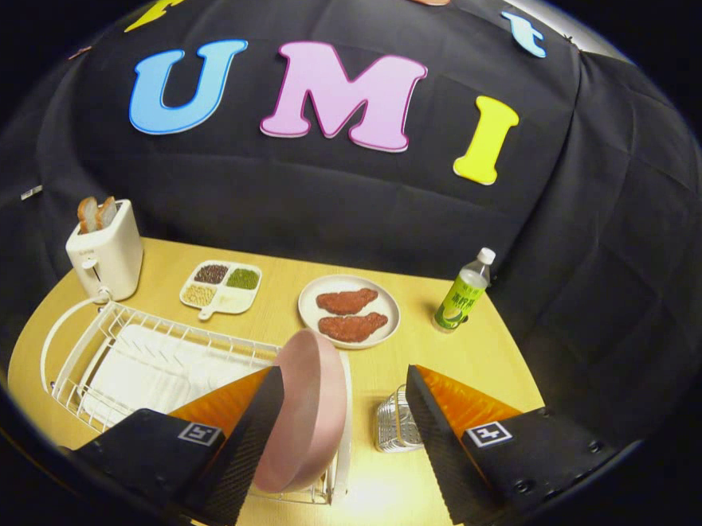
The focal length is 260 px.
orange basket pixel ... Orange basket not visible.
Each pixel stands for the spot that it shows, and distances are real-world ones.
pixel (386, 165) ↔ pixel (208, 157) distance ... 17.0 in.
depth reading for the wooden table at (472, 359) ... 17.9 in.
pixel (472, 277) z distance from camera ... 17.1 in.
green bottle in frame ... True.
